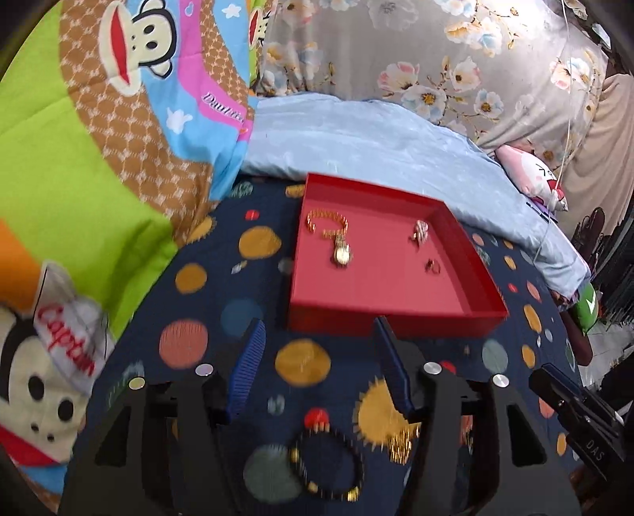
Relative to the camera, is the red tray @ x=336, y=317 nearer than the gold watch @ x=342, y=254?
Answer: Yes
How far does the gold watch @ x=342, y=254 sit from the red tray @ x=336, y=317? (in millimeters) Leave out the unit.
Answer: 108
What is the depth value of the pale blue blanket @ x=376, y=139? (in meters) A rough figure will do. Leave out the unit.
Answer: 0.62
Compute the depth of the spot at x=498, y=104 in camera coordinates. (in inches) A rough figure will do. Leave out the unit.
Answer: 30
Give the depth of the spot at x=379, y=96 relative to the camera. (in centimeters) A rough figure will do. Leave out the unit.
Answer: 94
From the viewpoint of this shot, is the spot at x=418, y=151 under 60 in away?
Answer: Yes
